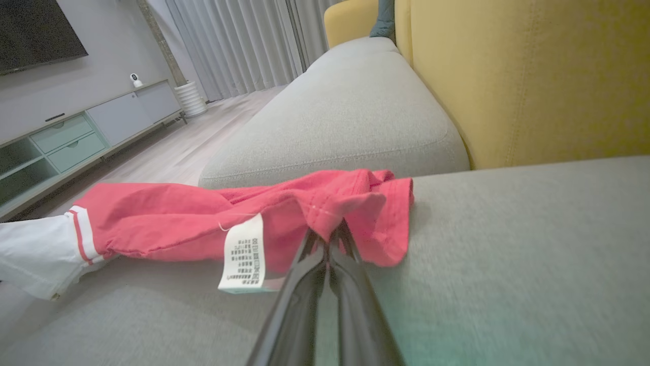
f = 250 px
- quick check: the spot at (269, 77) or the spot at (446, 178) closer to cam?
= spot at (446, 178)
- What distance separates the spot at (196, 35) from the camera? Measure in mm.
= 3304
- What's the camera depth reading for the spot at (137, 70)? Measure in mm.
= 2673
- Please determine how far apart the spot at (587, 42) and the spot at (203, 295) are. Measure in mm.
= 454
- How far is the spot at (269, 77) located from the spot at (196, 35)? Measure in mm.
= 1098
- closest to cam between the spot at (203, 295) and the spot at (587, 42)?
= spot at (203, 295)
